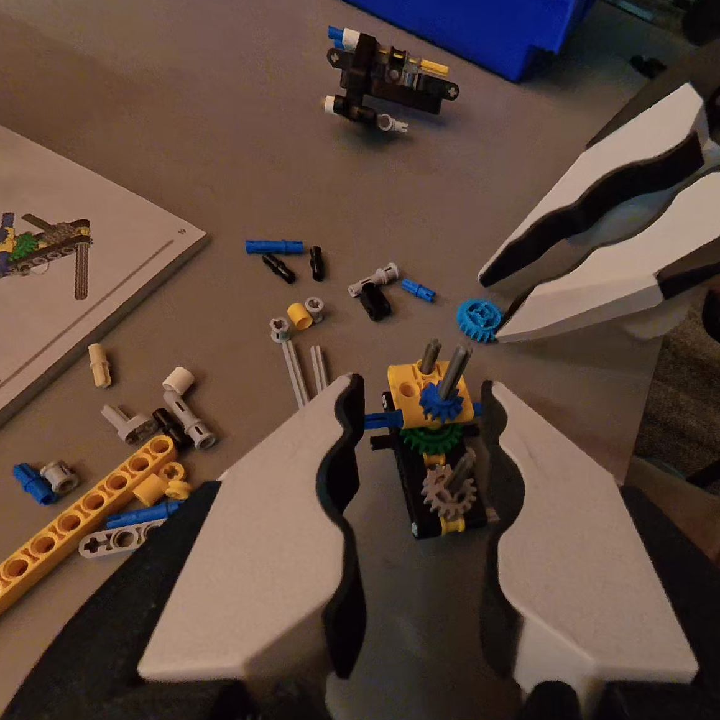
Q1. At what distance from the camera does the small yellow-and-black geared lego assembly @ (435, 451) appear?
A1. 0.163 metres

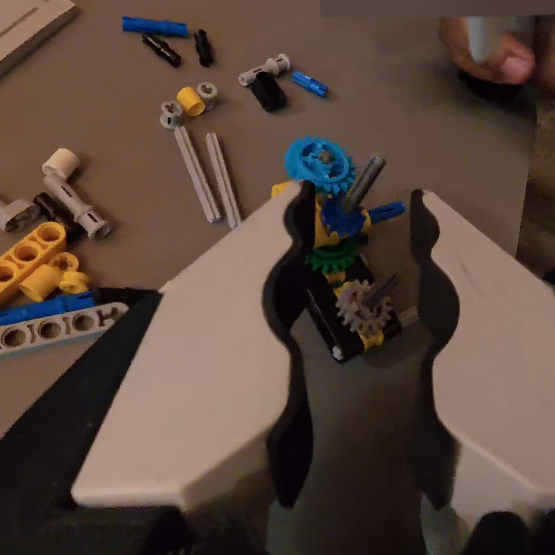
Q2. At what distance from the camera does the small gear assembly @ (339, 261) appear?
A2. 0.169 metres

